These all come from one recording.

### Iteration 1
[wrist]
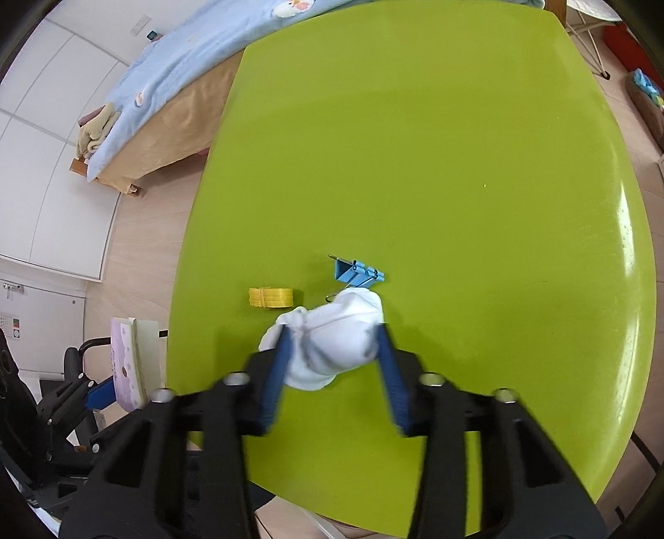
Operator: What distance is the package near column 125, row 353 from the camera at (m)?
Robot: about 0.111 m
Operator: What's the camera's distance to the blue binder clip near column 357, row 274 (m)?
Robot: about 0.132 m

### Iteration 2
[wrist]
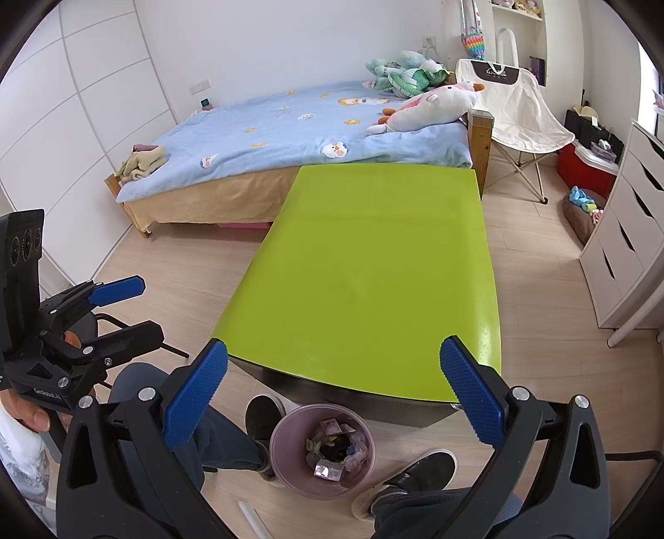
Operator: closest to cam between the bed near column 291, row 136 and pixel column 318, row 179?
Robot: pixel column 318, row 179
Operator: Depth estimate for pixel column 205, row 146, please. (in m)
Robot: about 1.105 m
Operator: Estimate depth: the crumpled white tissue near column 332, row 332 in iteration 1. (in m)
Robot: about 0.115 m
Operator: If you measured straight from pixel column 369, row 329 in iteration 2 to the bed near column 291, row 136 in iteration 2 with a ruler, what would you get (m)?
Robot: about 0.808 m
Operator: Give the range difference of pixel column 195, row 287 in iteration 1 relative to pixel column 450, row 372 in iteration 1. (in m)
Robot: about 0.093 m
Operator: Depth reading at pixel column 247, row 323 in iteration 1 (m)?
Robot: about 0.181 m
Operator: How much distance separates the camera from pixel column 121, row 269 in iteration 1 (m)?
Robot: about 1.158 m
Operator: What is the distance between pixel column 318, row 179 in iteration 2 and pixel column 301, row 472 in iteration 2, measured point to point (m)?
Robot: about 0.743 m
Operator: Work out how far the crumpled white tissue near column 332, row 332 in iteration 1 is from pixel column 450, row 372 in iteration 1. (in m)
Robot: about 0.071 m
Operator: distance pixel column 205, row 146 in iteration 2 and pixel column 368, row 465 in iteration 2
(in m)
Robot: about 1.445 m
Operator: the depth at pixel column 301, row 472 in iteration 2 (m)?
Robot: about 0.451 m
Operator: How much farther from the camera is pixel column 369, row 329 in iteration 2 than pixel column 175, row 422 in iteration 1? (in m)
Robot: 0.303 m
